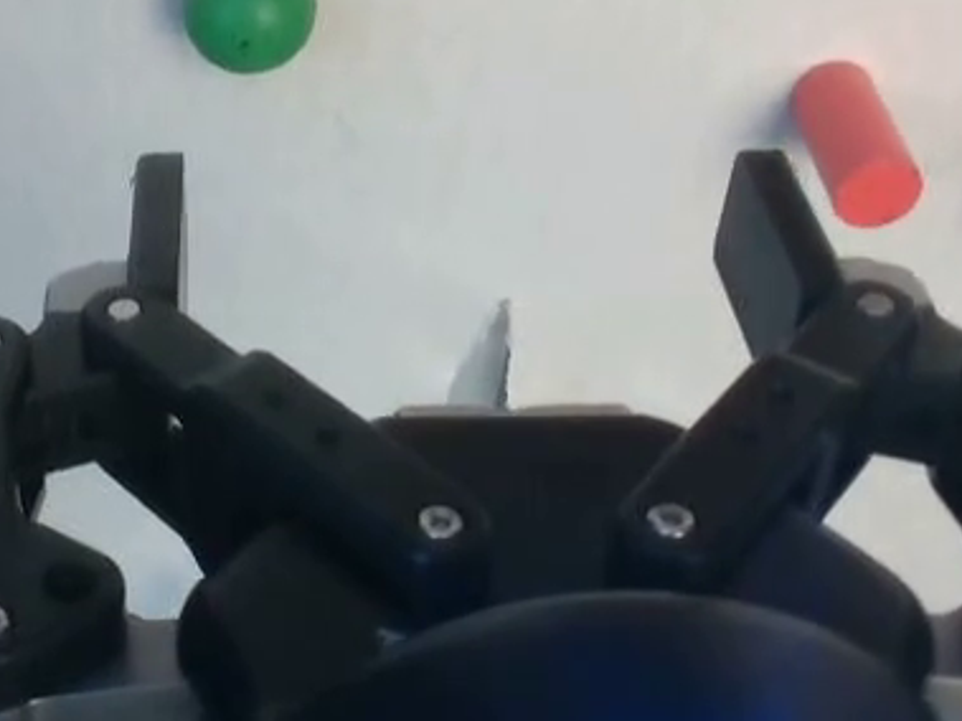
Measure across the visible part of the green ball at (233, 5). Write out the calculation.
True size ≈ 4.3 cm
Endpoints: (184, 5), (316, 5)
Size in pixels = 316 - 184 = 132 px
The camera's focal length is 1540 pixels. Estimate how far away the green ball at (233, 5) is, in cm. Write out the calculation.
Depth = focal length * true size / size in pixels = 1540 * 4.3 / 132 = 50.2 cm
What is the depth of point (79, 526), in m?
0.72
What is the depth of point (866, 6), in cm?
53.1
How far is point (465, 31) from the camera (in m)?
0.54
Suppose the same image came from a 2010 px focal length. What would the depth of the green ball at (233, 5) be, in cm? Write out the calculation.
Depth = focal length * true size / size in pixels = 2010 * 4.3 / 132 = 65.5 cm
